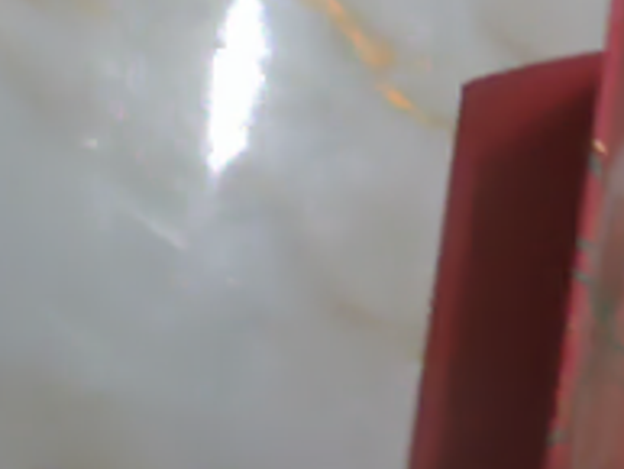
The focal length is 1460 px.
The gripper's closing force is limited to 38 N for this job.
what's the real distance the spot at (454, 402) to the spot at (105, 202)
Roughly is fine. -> ~11 cm
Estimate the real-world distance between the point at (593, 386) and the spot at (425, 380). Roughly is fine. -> ~18 cm
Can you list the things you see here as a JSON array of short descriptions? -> ["glossy pale grey marble-like surface", "dark red flat-sided object", "pinkish-red edge at the right"]
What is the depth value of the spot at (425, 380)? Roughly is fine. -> ~42 cm
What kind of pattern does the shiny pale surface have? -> It has a marble-like look with cloudy grey patches and golden-orange veins.
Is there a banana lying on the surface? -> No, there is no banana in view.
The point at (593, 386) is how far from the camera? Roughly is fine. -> ~24 cm
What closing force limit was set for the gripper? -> 38 N
